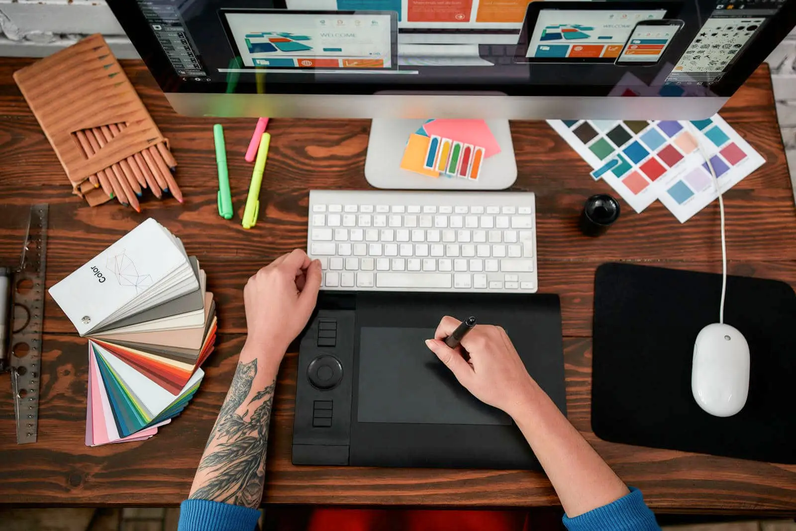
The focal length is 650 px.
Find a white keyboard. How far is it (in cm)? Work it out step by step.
Pixel: (424, 241)
Endpoints: (308, 236), (536, 244)
Apparent size = √((536 - 308)² + (244 - 236)²) = 228 px
Real size ≈ 28.5 cm
Distance from the camera = focal length × real size / apparent size = 650 × 28.5 / 228 = 81.2 cm
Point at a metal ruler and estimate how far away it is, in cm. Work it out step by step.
Pixel: (30, 323)
Endpoints: (22, 443), (37, 204)
Apparent size = √((37 - 22)² + (443 - 204)²) = 239 px
Real size ≈ 29.4 cm
Distance from the camera = focal length × real size / apparent size = 650 × 29.4 / 239 = 80.0 cm
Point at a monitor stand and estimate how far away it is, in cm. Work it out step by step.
Pixel: (404, 179)
Endpoints: (368, 155), (516, 166)
Apparent size = √((516 - 368)² + (166 - 155)²) = 148 px
Real size ≈ 19.6 cm
Distance from the camera = focal length × real size / apparent size = 650 × 19.6 / 148 = 86.1 cm
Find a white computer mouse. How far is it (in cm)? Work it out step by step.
Pixel: (720, 370)
Endpoints: (719, 322), (721, 415)
Apparent size = √((721 - 719)² + (415 - 322)²) = 93 px
Real size ≈ 10.9 cm
Distance from the camera = focal length × real size / apparent size = 650 × 10.9 / 93 = 76.2 cm
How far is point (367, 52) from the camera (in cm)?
68.5
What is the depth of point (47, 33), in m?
0.913
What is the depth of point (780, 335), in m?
0.791
